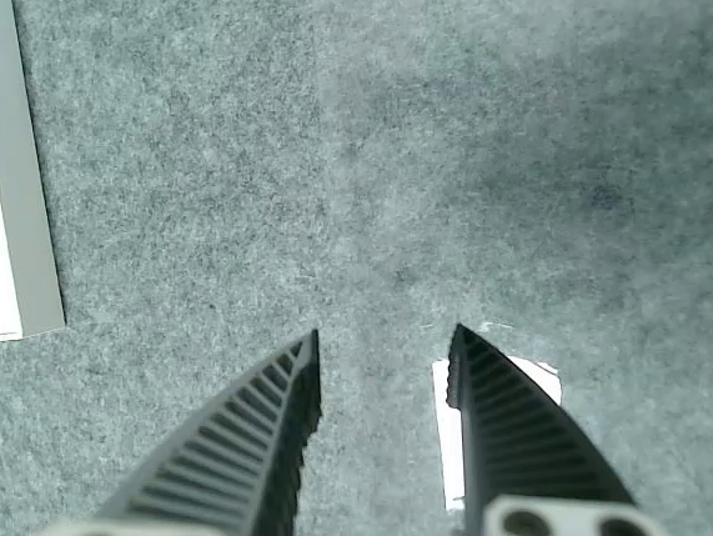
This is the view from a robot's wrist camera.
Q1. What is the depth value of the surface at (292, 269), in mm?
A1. 205

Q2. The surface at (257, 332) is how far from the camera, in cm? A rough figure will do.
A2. 21

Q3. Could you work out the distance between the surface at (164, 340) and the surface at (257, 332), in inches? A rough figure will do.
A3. 2

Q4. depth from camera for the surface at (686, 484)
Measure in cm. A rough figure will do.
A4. 16

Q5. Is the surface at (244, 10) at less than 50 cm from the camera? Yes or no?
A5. Yes

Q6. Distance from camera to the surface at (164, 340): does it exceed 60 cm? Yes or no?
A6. No

